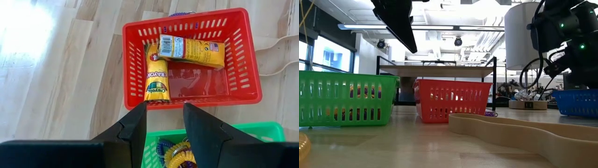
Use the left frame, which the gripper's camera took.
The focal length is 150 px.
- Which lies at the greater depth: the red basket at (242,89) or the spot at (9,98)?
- The spot at (9,98)
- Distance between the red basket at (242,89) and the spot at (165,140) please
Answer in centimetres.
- Approx. 12.1 centimetres
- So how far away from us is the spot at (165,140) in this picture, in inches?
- Approx. 8.3 inches
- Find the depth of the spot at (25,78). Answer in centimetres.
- Approx. 27.6 centimetres
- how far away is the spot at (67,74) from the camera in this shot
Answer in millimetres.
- Approx. 263 millimetres
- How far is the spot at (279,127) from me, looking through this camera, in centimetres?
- Approx. 15.1 centimetres
